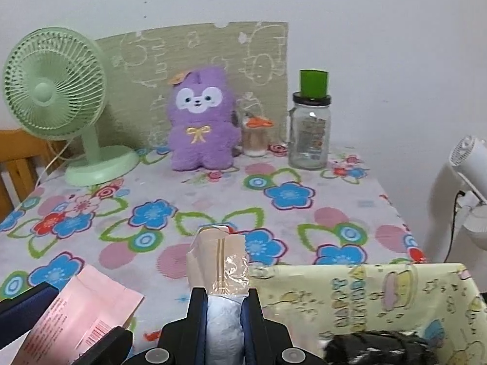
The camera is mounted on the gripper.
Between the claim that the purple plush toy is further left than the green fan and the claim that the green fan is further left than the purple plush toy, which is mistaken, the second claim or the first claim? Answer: the first claim
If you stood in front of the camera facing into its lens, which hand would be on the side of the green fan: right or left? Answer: right
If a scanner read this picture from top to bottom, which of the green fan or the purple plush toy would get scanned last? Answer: the purple plush toy
